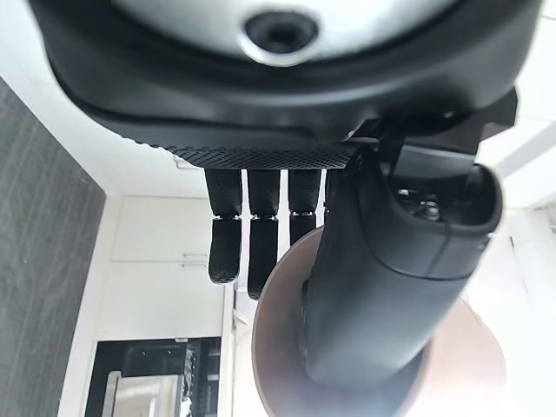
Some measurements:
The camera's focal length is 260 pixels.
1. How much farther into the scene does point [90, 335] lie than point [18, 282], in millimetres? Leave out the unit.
263
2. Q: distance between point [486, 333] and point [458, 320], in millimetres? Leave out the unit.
13
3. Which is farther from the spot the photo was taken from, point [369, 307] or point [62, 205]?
point [62, 205]
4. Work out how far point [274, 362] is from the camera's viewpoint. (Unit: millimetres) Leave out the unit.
108
